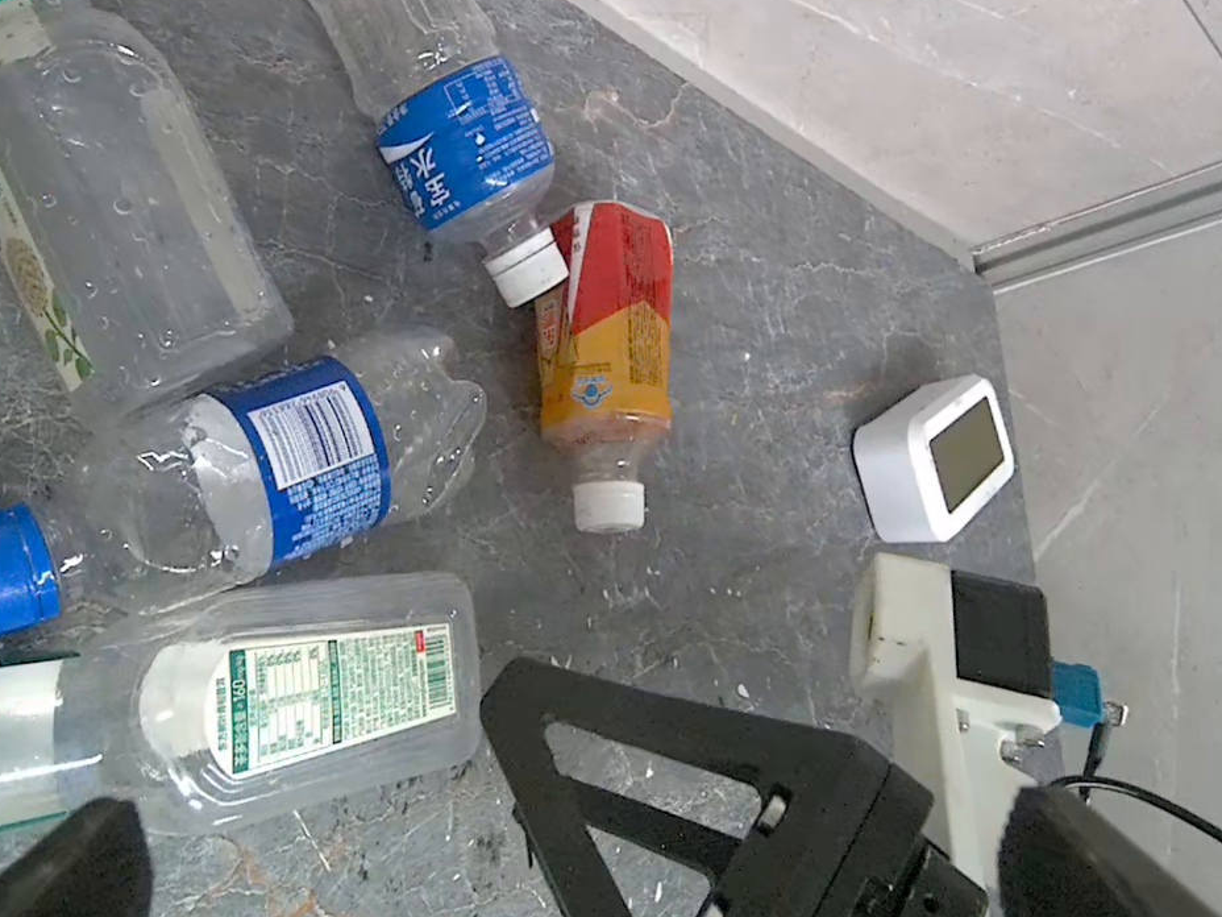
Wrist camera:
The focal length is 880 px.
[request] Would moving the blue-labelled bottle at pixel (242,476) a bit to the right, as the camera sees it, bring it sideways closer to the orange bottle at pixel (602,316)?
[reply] yes
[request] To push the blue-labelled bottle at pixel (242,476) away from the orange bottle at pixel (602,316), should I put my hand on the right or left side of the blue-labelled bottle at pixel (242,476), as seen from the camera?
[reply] right
